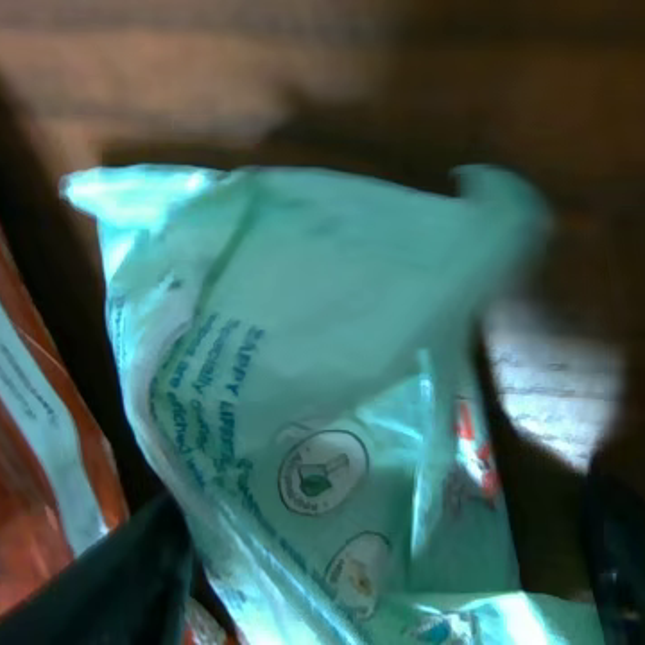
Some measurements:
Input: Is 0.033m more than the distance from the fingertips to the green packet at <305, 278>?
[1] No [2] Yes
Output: 1
